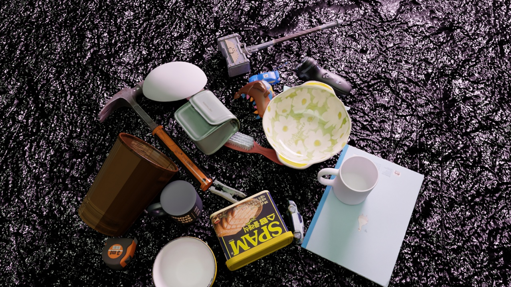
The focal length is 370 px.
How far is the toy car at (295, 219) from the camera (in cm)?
74.0
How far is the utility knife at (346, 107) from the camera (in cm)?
87.1
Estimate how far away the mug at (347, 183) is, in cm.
73.5
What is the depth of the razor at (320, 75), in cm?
86.4
